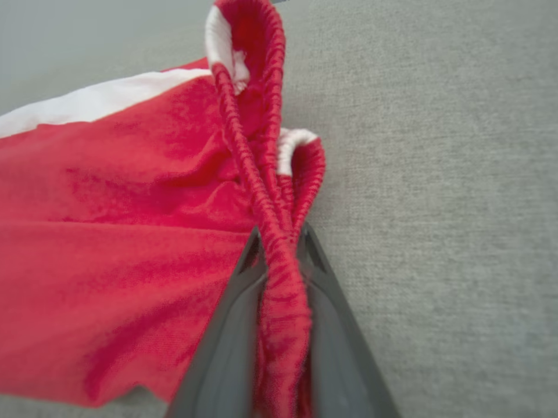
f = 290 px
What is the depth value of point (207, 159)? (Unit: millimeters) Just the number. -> 121
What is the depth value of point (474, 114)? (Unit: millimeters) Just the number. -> 117
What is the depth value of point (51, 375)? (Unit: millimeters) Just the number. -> 95
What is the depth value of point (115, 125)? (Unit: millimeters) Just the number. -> 135
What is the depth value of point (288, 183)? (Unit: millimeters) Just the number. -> 98
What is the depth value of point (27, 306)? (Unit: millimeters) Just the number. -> 109
